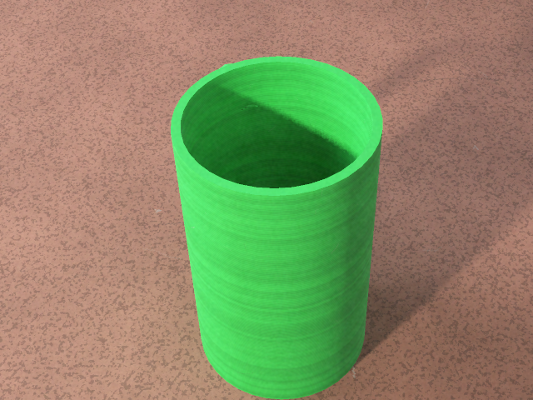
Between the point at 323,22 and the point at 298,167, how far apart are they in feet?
0.635

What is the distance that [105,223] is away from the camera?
1.262 feet

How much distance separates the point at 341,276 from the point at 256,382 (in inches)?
2.44

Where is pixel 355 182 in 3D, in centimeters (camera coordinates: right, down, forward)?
(2.6, -0.5, 25.1)

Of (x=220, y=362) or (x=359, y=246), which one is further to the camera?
(x=220, y=362)

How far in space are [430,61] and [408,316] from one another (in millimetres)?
171

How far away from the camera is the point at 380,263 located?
36.3 cm

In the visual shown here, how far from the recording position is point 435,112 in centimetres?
43.1

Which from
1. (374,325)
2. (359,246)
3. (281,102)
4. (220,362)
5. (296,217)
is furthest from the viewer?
(374,325)

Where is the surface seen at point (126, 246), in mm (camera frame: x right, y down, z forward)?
(-61, 20, 375)

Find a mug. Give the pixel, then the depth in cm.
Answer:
(284,241), 25.5 cm

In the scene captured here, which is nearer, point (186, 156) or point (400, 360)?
point (186, 156)

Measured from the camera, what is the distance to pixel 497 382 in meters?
0.322

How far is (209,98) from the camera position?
0.929 feet

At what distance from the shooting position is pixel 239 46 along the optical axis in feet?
1.558

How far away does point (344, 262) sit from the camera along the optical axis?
274 millimetres

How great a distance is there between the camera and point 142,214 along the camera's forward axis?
1.272 ft

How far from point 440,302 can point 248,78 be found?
128 mm
